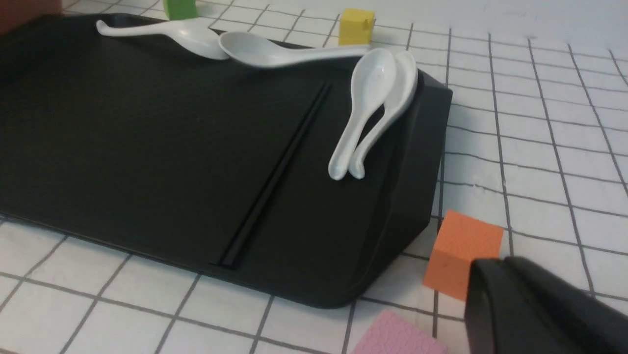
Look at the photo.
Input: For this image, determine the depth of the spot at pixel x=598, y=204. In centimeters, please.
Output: About 30.8 cm
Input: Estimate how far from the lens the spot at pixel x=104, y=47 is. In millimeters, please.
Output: About 493 mm
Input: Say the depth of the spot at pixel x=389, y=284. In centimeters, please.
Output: About 26.6 cm
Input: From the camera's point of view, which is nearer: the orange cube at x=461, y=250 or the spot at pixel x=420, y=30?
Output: The orange cube at x=461, y=250
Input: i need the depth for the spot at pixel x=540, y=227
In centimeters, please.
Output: About 29.5 cm
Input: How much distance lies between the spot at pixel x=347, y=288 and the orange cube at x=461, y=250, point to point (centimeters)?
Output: About 7.0 cm
